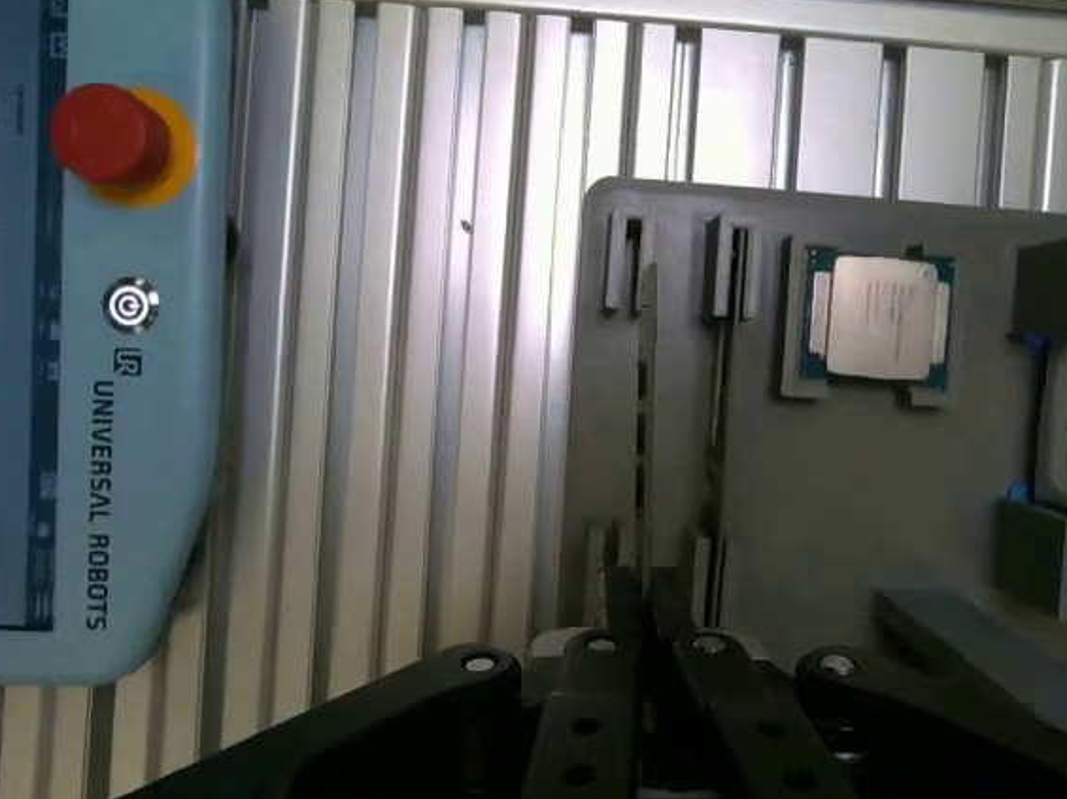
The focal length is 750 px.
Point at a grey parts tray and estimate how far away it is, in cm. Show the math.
Location: (852, 492)
Endpoints: (571, 410), (1026, 447)
Size in the image = √((1026 - 571)² + (447 - 410)²) = 457 px
Physical size ≈ 16.9 cm
Distance from the camera = focal length × physical size / size in the image = 750 × 16.9 / 457 = 27.7 cm
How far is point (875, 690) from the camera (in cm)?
9.4
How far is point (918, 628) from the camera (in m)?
0.24
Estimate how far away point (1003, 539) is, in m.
0.27
